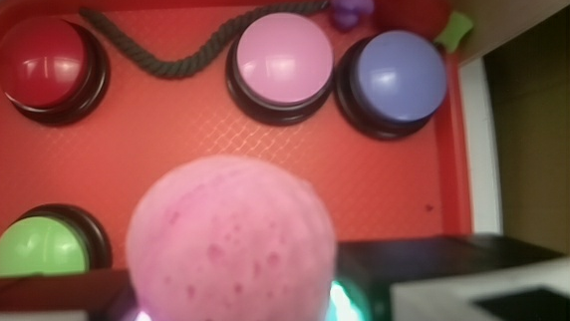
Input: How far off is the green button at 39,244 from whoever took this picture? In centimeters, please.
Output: Around 22 cm
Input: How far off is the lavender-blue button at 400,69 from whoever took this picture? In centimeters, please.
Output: Around 23 cm
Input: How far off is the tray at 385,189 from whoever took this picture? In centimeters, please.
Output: Around 26 cm
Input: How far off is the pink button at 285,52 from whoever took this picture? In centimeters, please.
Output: Around 23 cm
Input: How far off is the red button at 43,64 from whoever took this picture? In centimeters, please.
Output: Around 23 cm
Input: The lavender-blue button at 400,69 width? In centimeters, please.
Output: Around 7 cm
